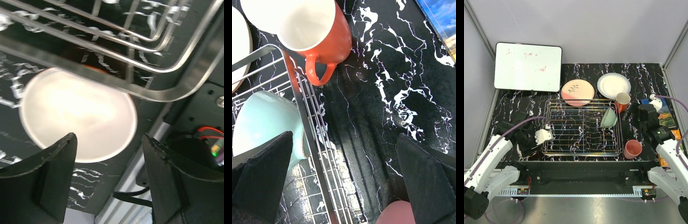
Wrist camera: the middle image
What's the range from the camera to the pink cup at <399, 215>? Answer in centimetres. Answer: around 21.0 centimetres
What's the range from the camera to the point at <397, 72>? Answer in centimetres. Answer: around 27.7 centimetres
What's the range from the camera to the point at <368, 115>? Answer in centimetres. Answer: around 29.0 centimetres
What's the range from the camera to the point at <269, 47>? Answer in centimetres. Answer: around 21.9 centimetres
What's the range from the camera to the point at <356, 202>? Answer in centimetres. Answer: around 29.2 centimetres
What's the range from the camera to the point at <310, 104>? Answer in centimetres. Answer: around 32.5 centimetres
